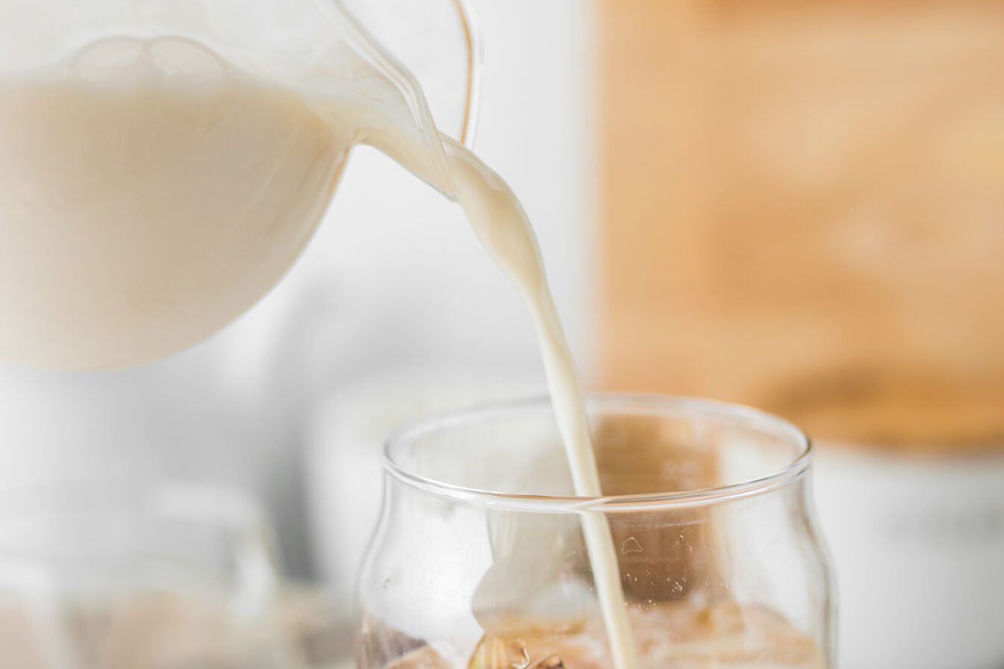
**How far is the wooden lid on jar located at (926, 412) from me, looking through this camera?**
73.8 cm

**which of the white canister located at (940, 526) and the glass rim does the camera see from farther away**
The white canister

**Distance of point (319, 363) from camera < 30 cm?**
No

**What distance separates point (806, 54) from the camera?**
75.6 cm

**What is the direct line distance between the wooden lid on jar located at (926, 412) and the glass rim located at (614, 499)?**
36.4 cm

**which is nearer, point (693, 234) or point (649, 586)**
Point (649, 586)

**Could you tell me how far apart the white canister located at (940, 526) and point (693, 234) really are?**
12.9 cm

